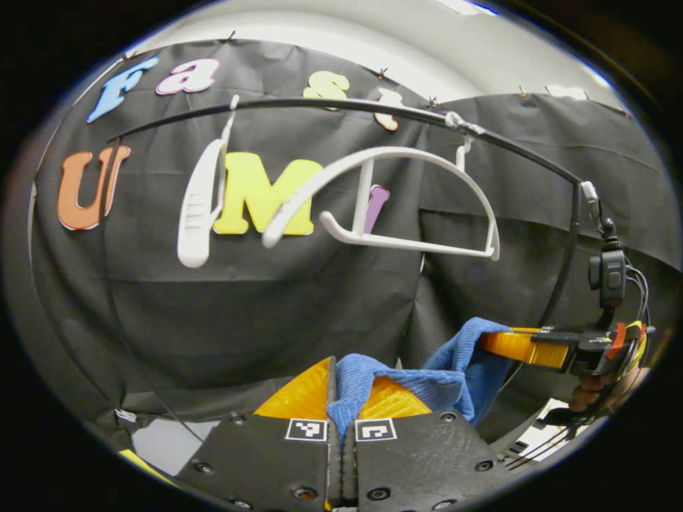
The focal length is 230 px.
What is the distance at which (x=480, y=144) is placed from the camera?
67.2 cm

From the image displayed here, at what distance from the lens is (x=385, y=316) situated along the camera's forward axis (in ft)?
3.331

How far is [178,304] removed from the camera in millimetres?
536

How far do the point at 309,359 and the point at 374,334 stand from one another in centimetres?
33.9

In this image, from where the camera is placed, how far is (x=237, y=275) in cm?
64.0

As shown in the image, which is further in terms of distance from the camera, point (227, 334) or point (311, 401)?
point (227, 334)

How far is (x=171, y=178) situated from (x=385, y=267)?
0.881 m

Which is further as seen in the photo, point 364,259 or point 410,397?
point 364,259

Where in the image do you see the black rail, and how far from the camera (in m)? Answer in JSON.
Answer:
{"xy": [346, 104], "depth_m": 0.188}

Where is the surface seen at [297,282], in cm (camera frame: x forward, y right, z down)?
(75.7, -15.0, 10.4)

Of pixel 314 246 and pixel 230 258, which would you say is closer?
pixel 230 258

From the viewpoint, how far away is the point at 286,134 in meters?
0.608

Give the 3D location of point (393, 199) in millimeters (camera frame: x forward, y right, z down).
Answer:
(898, 218, -269)

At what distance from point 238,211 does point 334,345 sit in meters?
0.723

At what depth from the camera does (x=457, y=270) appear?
82.6 centimetres

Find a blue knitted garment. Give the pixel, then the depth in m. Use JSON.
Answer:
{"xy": [431, 377], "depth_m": 0.096}

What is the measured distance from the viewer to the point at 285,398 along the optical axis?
0.081 meters

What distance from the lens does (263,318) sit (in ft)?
2.344

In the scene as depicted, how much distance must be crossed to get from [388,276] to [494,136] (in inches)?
32.36
